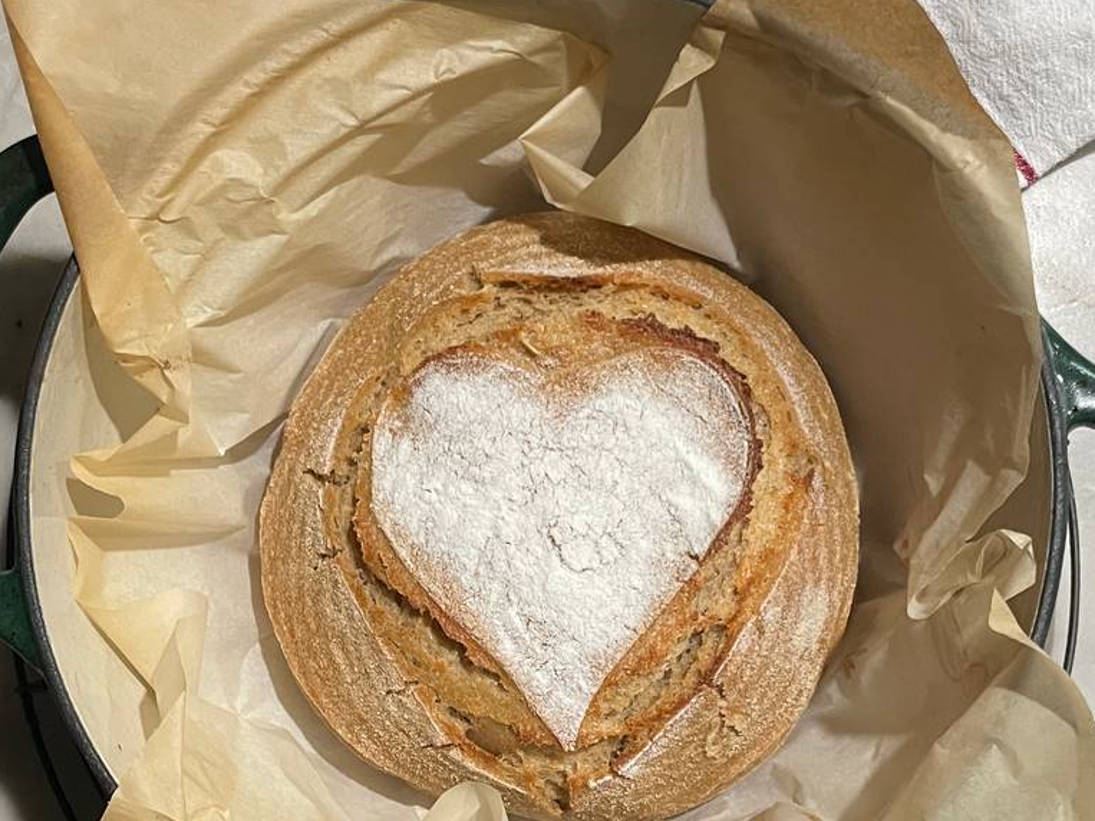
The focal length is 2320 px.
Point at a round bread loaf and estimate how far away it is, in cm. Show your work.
Location: (563, 521)
Edge pixels: (492, 224), (632, 818)
Size in the image = √((632 - 492)² + (818 - 224)²) = 610 px
Real size ≈ 16.7 cm
Depth = focal length × real size / size in the image = 2320 × 16.7 / 610 = 63.5 cm
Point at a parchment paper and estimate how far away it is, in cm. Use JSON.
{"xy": [728, 171], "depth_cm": 65.0}
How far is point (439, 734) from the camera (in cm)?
63.6
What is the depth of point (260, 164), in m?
0.619
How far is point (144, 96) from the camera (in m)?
0.589
